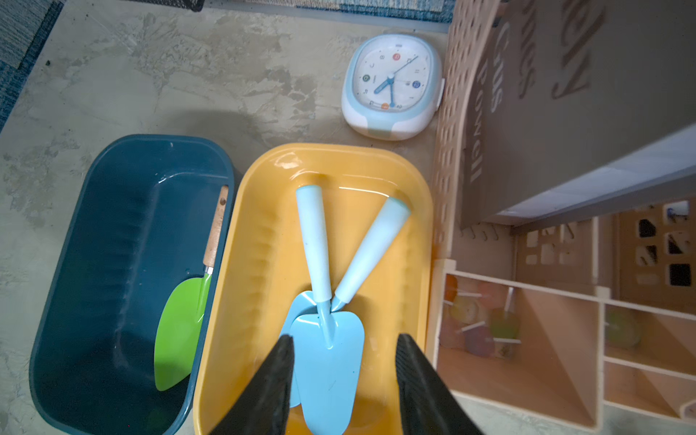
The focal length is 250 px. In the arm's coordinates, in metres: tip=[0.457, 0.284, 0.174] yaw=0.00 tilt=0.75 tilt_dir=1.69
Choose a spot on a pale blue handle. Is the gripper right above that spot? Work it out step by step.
Pale blue handle: at (395, 212)
Going straight down, the gripper lands at: (361, 319)
Gap right in the image ~ 0.033 m
Gap up in the image ~ 0.086 m
Image right, in the arm's axes = (cos(yaw), sin(yaw)) = (cos(0.00), sin(0.00)) = (1.000, 0.000)
Image up, in the arm's axes = (-sin(yaw), cos(yaw)) = (0.000, 1.000)
Move = gap right * image right + gap up * image up = 0.033 * (1.000, 0.000) + 0.086 * (0.000, 1.000) = (0.033, 0.086) m
New position = tip + move = (0.457, 0.284) + (0.033, 0.086) = (0.490, 0.370) m
Distance to move = sqrt(0.033**2 + 0.086**2) = 0.092 m
Lined up (within 0.02 m)? 0.092 >= 0.02, so no
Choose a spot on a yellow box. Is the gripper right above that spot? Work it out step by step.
Yellow box: at (264, 275)
Going straight down, the gripper lands at: (361, 319)
Gap right in the image ~ -0.101 m
Gap up in the image ~ 0.037 m
Image right, in the arm's axes = (cos(yaw), sin(yaw)) = (cos(0.00), sin(0.00)) = (1.000, 0.000)
Image up, in the arm's axes = (-sin(yaw), cos(yaw)) = (0.000, 1.000)
Move = gap right * image right + gap up * image up = -0.101 * (1.000, 0.000) + 0.037 * (0.000, 1.000) = (-0.101, 0.037) m
New position = tip + move = (0.457, 0.284) + (-0.101, 0.037) = (0.356, 0.321) m
Distance to move = sqrt((-0.101)**2 + 0.037**2) = 0.108 m
Lined up (within 0.02 m)? 0.108 >= 0.02, so no
